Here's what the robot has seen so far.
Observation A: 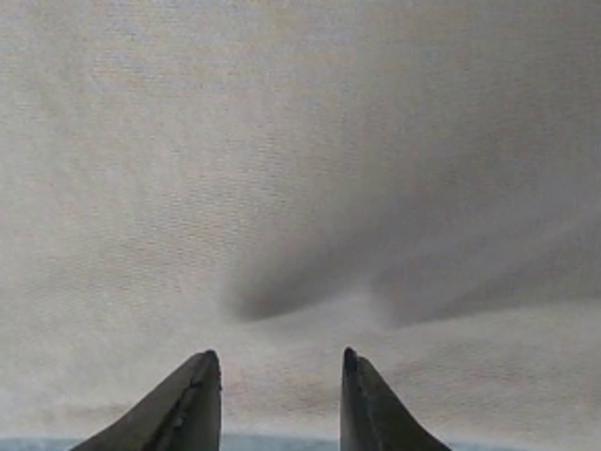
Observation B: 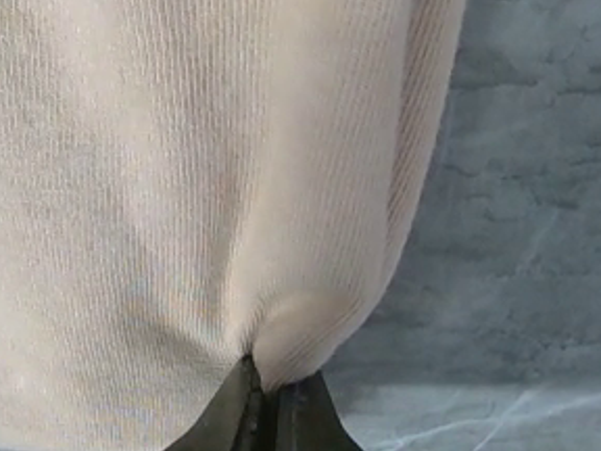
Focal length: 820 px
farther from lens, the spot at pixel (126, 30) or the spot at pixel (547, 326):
The spot at pixel (547, 326).
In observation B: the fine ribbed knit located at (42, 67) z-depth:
11.0 centimetres.
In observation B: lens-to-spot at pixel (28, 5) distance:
10.4 centimetres.
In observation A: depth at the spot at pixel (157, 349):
18.1 centimetres.
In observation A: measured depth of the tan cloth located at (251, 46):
13.1 centimetres.
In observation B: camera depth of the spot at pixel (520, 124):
10.5 centimetres.
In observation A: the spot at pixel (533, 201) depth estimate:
13.8 centimetres.
